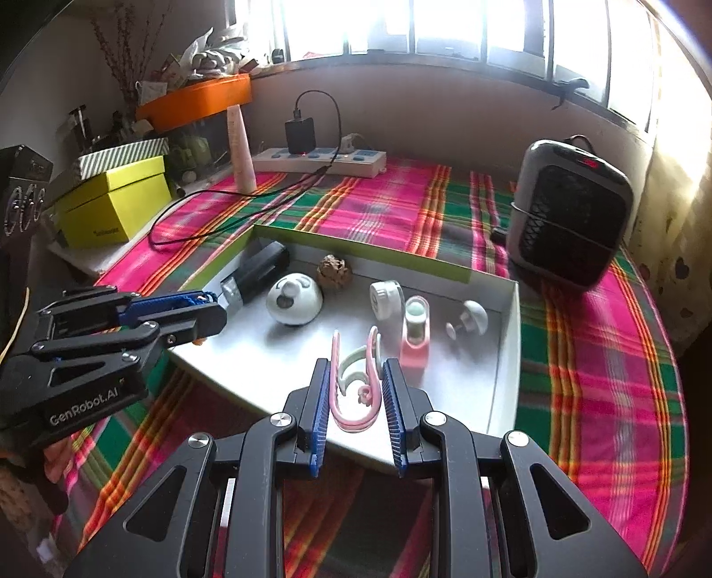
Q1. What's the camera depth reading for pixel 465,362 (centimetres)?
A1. 17.4 centimetres

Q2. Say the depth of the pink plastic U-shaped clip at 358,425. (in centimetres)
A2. 9.8 centimetres

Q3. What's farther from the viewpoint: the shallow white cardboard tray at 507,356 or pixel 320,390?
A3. the shallow white cardboard tray at 507,356

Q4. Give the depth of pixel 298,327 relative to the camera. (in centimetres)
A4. 20.3 centimetres

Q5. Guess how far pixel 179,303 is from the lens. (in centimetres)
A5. 13.5 centimetres

